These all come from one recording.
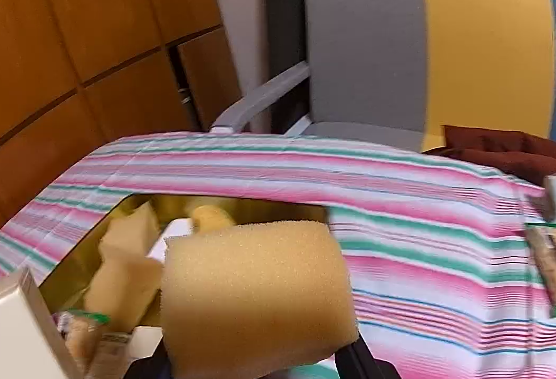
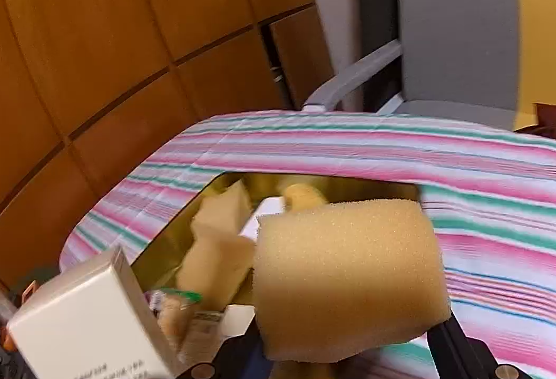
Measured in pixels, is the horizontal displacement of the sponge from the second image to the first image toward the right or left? Left
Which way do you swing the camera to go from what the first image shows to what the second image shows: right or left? Left
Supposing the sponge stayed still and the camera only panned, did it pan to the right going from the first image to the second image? No
